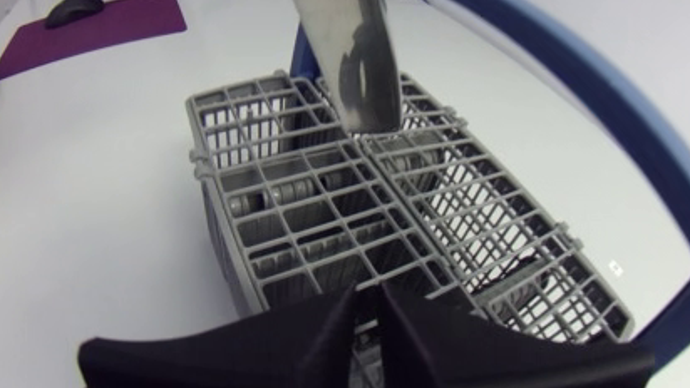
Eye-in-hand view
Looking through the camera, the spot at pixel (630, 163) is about 48.1 cm away.
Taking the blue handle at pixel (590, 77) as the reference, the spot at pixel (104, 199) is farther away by 21.2 cm.
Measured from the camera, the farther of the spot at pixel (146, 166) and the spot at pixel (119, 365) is the spot at pixel (146, 166).
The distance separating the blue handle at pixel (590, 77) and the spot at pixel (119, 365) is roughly 10.1 cm.
